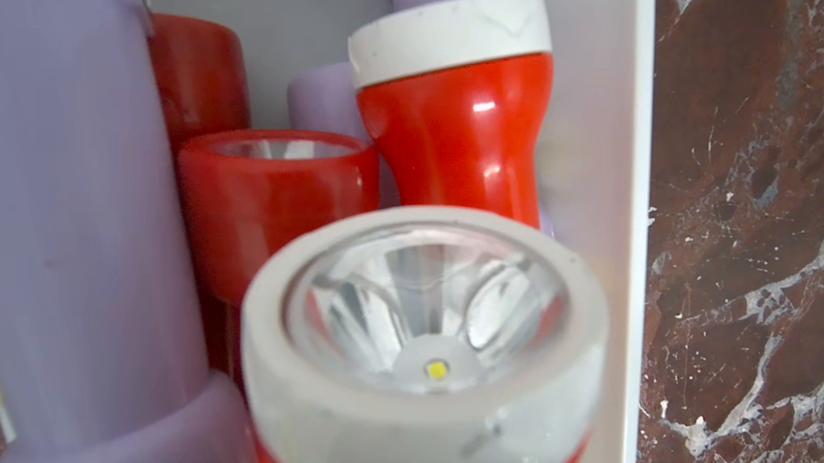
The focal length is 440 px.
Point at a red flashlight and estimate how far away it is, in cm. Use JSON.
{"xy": [452, 63], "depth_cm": 8.7}
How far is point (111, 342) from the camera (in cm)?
8.0
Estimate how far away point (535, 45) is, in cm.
9.3
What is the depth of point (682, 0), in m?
0.191
